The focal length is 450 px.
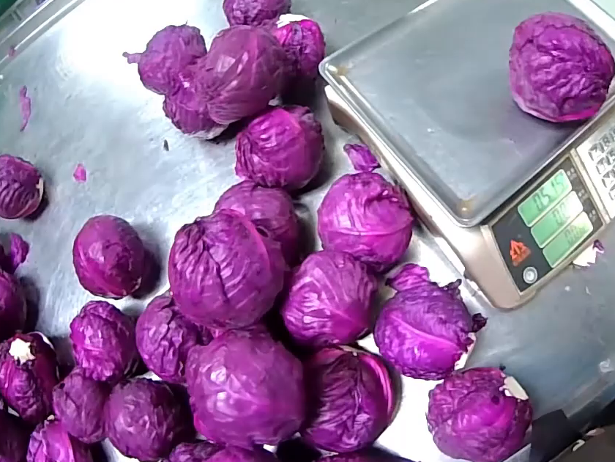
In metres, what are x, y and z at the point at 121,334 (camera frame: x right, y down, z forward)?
(-0.233, 0.123, 0.504)

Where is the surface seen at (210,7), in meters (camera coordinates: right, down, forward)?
(-0.187, -0.364, 0.690)

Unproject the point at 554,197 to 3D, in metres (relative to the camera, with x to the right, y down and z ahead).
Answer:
(0.266, -0.034, 0.433)

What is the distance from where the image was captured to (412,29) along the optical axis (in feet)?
1.576

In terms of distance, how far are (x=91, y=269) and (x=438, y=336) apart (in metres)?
0.406

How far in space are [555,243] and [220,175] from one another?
1.422ft

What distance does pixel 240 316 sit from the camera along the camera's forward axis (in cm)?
38.3

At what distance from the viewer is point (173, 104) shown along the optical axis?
0.546m

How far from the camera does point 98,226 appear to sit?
0.518m

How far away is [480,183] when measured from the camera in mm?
407

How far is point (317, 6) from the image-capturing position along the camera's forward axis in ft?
2.116

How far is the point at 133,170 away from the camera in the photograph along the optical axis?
0.638 metres

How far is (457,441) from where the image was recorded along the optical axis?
37.0 centimetres

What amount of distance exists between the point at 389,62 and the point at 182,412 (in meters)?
0.459

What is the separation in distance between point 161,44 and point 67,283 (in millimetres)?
369

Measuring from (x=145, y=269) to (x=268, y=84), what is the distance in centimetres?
29.7

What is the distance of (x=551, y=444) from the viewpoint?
0.353 meters
